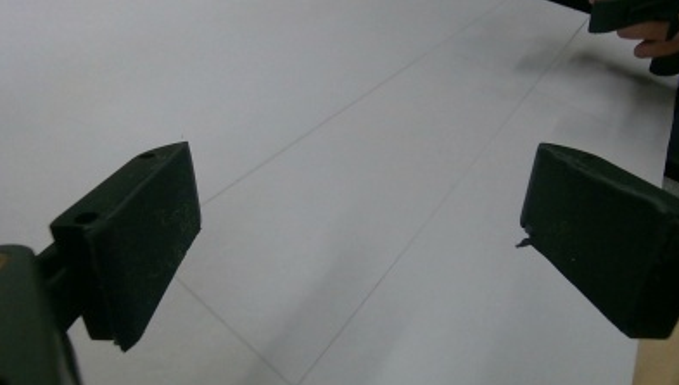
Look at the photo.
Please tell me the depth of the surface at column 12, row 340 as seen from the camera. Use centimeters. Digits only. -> 4
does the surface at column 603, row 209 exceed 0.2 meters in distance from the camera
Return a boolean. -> false
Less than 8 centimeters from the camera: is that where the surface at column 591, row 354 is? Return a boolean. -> false
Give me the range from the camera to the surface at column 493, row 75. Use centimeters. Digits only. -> 33
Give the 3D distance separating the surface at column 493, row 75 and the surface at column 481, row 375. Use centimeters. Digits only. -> 27
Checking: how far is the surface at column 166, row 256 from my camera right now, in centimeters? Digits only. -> 8
